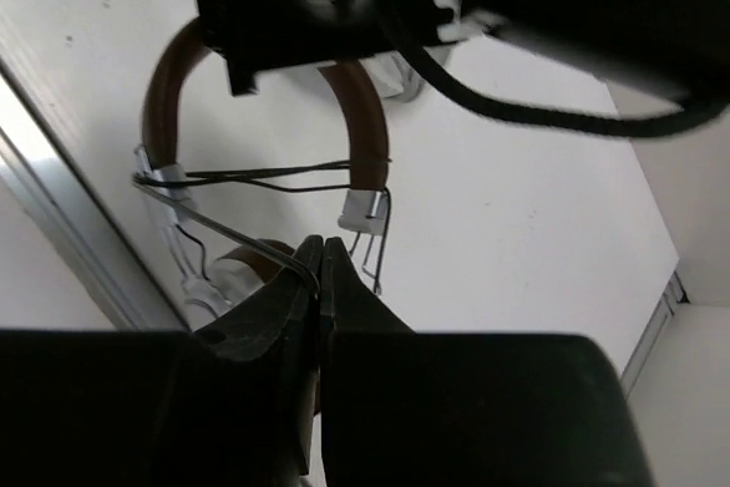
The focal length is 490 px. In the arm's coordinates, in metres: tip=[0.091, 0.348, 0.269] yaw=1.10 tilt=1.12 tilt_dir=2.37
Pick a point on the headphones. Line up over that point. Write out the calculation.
Headphones: pixel (241, 272)
Where the gripper would land: (158, 257)
Error right in the image ≈ 0.014 m
Error up in the image ≈ -0.008 m
Image right, in the arm's axes = (cos(yaw), sin(yaw)) = (cos(1.10), sin(1.10)) = (0.454, 0.891)
Image up, in the arm's axes = (-sin(yaw), cos(yaw)) = (-0.891, 0.454)
Move = error right × image right + error up × image up = 0.014 × (0.454, 0.891) + (-0.008) × (-0.891, 0.454) = (0.013, 0.009) m
Target = tip + move = (0.091, 0.348) + (0.013, 0.009) = (0.104, 0.357) m
Distance to move = √(0.013² + 0.009²) = 0.016 m
Lined up before moving (within 0.02 m)? 0.016 < 0.02, so yes
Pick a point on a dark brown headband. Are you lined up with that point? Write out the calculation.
Dark brown headband: pixel (349, 81)
Where the gripper would land: (158, 257)
Error right in the image ≈ 0.067 m
Error up in the image ≈ 0.098 m
Image right, in the arm's axes = (cos(yaw), sin(yaw)) = (cos(1.10), sin(1.10)) = (0.454, 0.891)
Image up, in the arm's axes = (-sin(yaw), cos(yaw)) = (-0.891, 0.454)
Move = error right × image right + error up × image up = 0.067 × (0.454, 0.891) + 0.098 × (-0.891, 0.454) = (-0.057, 0.104) m
Target = tip + move = (0.091, 0.348) + (-0.057, 0.104) = (0.034, 0.452) m
Distance to move = √((-0.057)² + 0.104²) = 0.119 m
Lined up (within 0.02 m)? 0.119 ≥ 0.02, so no
